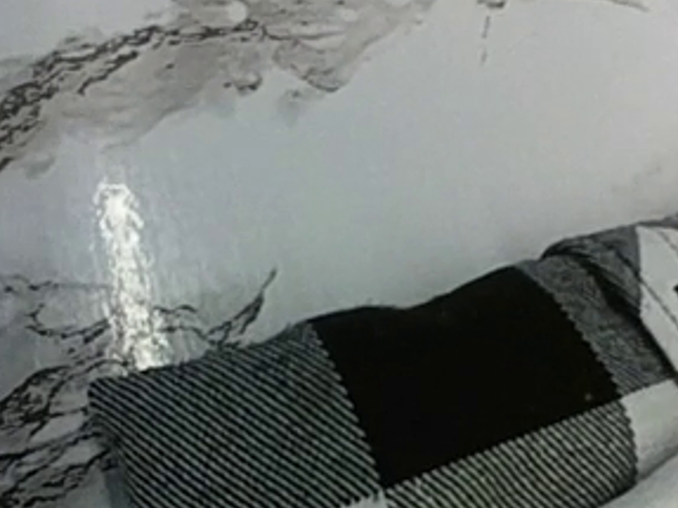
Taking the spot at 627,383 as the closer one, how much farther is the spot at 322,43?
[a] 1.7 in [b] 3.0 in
a
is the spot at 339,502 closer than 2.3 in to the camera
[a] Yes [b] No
b
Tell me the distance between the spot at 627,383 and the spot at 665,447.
0.4 in.
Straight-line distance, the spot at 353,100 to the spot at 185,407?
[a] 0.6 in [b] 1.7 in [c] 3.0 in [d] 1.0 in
c
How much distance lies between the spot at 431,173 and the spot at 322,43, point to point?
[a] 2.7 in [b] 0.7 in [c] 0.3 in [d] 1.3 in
d
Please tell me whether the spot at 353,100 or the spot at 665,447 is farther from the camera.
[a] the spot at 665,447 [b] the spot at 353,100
b
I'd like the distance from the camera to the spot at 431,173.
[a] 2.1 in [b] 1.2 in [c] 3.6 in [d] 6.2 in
d
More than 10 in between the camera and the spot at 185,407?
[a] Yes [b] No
b
